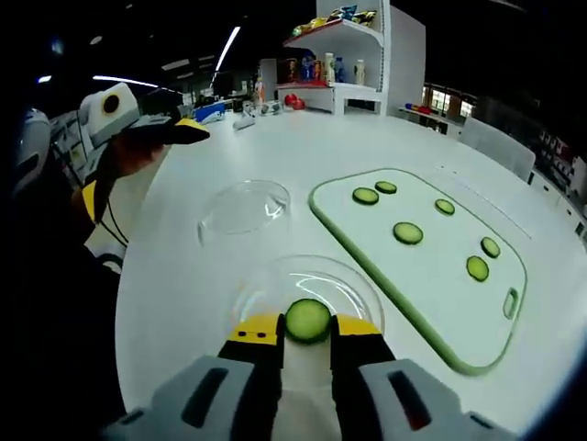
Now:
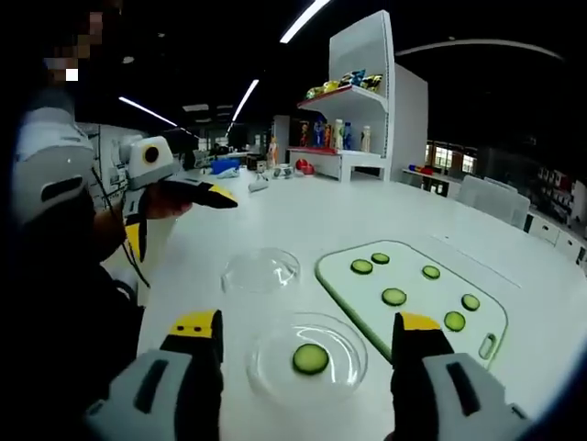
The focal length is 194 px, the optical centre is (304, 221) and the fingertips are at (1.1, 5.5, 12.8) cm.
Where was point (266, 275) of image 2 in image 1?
[250, 211]
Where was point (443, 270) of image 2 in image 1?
[457, 206]
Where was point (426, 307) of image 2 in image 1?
[444, 248]
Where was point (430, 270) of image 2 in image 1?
[444, 204]
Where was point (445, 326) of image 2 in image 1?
[468, 274]
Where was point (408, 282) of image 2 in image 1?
[421, 216]
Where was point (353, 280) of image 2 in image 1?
[356, 212]
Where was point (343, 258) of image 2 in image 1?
[342, 187]
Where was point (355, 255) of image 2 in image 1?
[356, 184]
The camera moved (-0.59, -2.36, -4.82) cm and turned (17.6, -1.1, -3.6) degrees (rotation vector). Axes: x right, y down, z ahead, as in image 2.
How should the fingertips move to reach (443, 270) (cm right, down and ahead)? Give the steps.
In image 1: (457, 206)
Lens distortion: too large to triangulate
Depth by eye ≈ 25.9 cm
Right of the camera ≈ 23.5 cm
Down from the camera ≈ 8.3 cm
From the fingertips = (right, down, depth) - fingertips = (23.5, 8.3, 25.9) - (1.1, 5.5, 12.8) = (22.4, 2.8, 13.1) cm
Between the fingers? no
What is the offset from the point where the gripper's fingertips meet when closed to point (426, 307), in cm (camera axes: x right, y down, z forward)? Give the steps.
In image 1: (444, 248)
Lens distortion: noticeable, but triangulation still works here
Without the rotation = (444, 248) rotated by (-17.6, 1.1, 3.6) degrees = (461, 325)
Parallax in x = 461 - 426 = 35 px
Pixels from centre = 461 - 304 = 157 px
Depth = (focal length × move right - pixels from centre × move ahead) / parallax = (194 × (-0.59) - 157 × (-4.82)) / 35 = (-114.46 - (-756.74)) / 35 = 642.28 / 35 = 18.4 cm
Right of the camera ≈ 14.7 cm
Down from the camera ≈ 10.4 cm
From the fingertips = (right, down, depth) - fingertips = (14.7, 10.4, 18.4) - (1.1, 5.5, 12.8) = (13.6, 4.9, 5.6) cm
Between the fingers? no
